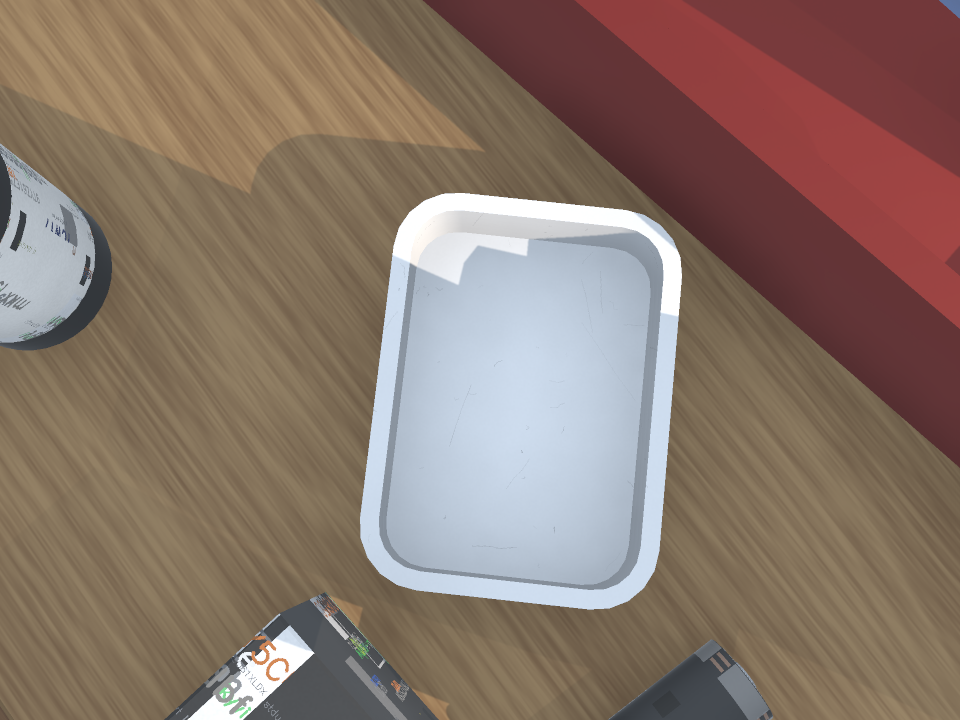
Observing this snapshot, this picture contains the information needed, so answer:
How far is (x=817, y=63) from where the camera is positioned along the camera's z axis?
1.105ft

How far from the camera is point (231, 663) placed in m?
0.240

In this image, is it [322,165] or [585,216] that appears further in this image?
[322,165]

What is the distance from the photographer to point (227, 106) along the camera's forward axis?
0.338 m

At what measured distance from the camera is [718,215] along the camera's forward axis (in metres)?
0.304

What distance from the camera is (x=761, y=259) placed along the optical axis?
0.307m

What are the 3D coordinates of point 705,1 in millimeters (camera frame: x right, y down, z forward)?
(71, -113, 340)

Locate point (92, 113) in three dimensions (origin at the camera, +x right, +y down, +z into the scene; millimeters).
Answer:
(-122, -77, 338)

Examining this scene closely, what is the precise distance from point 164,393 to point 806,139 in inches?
8.33

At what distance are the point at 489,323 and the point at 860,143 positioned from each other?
0.128m

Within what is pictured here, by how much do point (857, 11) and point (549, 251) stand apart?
0.410ft

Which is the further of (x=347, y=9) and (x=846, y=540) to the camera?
(x=347, y=9)

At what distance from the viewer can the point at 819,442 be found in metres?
0.322

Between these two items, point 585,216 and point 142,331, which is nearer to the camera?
point 585,216

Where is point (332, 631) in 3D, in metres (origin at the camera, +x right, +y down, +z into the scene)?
(-0.038, 0.070, 0.278)

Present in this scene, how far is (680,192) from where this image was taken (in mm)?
311

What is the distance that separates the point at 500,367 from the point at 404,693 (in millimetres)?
97

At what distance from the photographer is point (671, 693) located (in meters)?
0.291

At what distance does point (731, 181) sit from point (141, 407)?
18.3cm

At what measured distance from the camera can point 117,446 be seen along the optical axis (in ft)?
1.057

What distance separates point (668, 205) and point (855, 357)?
0.233 ft
